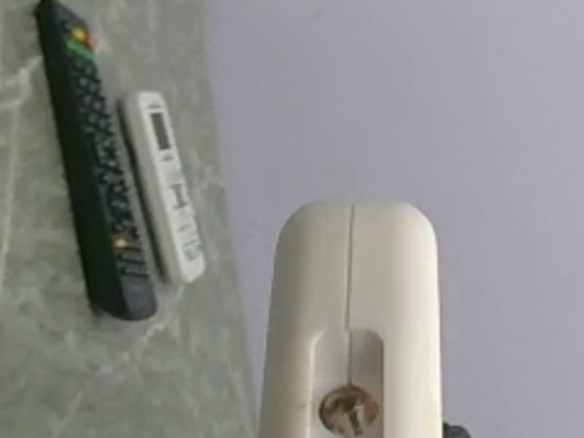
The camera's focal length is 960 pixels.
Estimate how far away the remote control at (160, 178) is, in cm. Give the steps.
Physical span ~ 12.9 cm
Opposite edges: (141, 95), (186, 283)
Span in the image = sqrt((186 - 141)**2 + (283 - 95)**2) = 193 px
Distance from the camera = focal length * physical span / span in the image = 960 * 12.9 / 193 = 64.2 cm
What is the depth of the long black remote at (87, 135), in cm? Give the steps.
Physical span ~ 18.5 cm
Opposite edges: (60, 4), (126, 320)
Span in the image = sqrt((126 - 60)**2 + (320 - 4)**2) = 323 px
Distance from the camera = focal length * physical span / span in the image = 960 * 18.5 / 323 = 55.0 cm
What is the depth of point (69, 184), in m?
0.535
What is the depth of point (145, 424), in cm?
58.7
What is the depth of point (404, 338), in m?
0.085
